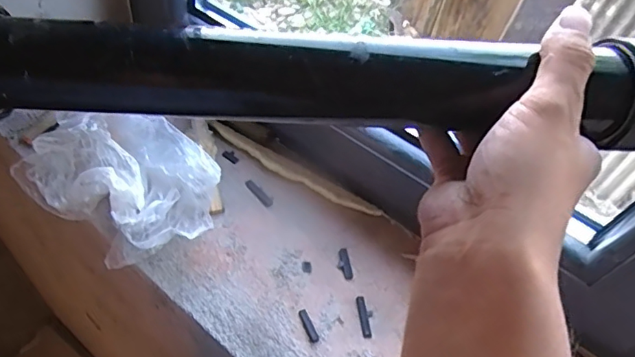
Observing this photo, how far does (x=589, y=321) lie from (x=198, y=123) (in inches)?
17.50

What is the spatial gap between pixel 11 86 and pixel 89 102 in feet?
0.14

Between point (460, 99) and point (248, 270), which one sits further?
point (248, 270)

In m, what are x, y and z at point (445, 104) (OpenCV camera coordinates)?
(0.070, -0.043, 0.305)

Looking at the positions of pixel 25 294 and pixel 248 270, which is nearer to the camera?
pixel 248 270

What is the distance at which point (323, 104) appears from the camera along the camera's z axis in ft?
0.96

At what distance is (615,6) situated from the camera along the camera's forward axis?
2467 mm

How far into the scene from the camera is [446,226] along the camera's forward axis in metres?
0.27

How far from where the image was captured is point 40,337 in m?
2.19

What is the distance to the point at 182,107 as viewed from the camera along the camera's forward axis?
27.8 centimetres

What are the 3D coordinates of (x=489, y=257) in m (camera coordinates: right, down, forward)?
(0.075, 0.035, 0.248)

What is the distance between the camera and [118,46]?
25.2 centimetres

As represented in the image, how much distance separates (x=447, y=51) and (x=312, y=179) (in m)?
0.34

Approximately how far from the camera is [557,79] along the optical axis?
272 millimetres

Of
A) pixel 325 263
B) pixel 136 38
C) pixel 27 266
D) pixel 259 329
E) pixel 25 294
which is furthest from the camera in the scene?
pixel 25 294

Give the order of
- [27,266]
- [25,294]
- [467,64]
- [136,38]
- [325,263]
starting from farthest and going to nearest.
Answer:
1. [25,294]
2. [27,266]
3. [325,263]
4. [467,64]
5. [136,38]

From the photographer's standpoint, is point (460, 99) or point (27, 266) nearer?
point (460, 99)

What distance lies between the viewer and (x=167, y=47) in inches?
10.24

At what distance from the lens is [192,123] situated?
0.61 metres

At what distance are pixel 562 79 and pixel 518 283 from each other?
0.10 m

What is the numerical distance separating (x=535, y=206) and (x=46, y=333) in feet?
8.08

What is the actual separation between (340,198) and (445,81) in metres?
0.32

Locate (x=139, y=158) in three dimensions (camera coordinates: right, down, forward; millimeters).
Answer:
(-194, -22, 523)
